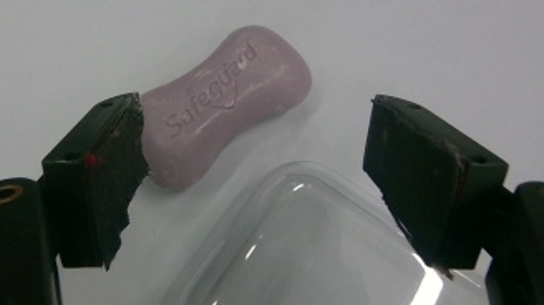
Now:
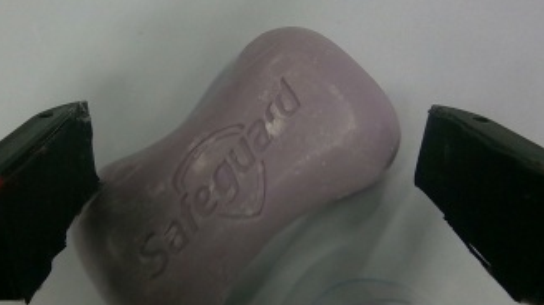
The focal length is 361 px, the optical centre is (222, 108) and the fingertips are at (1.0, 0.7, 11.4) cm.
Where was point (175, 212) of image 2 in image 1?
[187, 105]
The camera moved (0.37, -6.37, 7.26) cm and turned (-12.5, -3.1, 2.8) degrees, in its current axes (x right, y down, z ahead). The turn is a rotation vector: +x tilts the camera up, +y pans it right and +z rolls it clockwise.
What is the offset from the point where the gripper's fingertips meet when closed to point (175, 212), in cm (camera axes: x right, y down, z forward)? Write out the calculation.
Match in image 1: (187, 105)
Lens distortion: small
With the camera's turn undone = (187, 105) rotated by (12.5, 3.1, -2.8) degrees = (204, 26)
Parallax in y = 26 − 212 = -186 px
Pixels from centre = 26 − 108 = -82 px
Depth = (focal length × move down − pixels from centre × move ahead) / parallax = (361 × (-6.37) − (-82) × 7.26) / (-186) = (-2299.57 − (-595.32)) / (-186) = -1704.25 / (-186) = 9.2 cm
Right of the camera = (x − centre x) × depth / focal length = (175 − 222) × 9.2 / 361 = -1.2 cm
Down from the camera = (y − centre y) × depth / focal length = (212 − 108) × 9.2 / 361 = 2.7 cm
From the fingertips = (right, down, depth) − fingertips = (-1.2, 2.7, 9.2) − (1.0, 0.7, 11.4) = (-2.2, 2.0, -2.2) cm
Between the fingers? maybe
